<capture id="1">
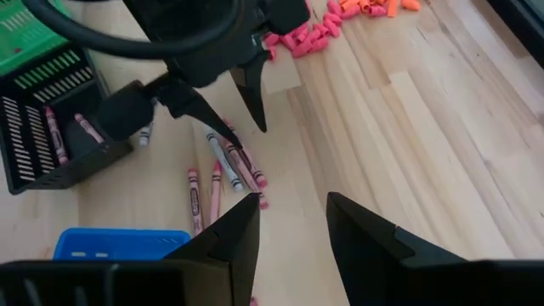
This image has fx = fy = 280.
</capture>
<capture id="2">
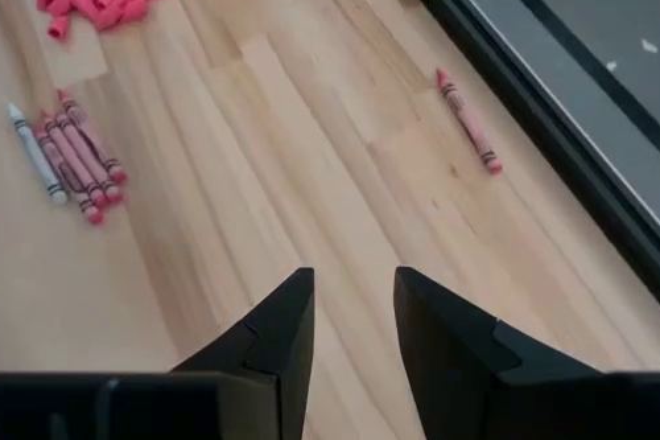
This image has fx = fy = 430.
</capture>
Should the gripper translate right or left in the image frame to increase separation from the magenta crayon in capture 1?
Right.
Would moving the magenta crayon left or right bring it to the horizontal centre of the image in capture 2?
Right.
